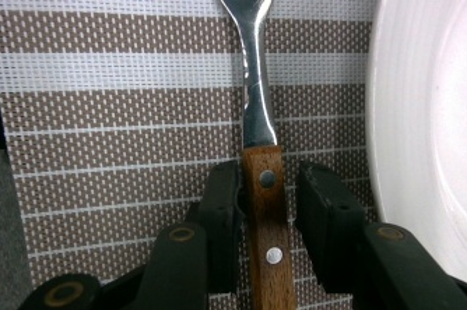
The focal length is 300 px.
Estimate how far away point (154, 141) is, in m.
0.100
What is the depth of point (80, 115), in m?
0.093
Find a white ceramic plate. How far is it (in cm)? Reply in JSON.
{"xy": [453, 78], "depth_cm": 11.8}
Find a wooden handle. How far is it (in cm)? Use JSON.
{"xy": [274, 299], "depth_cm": 9.1}
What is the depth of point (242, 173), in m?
0.091
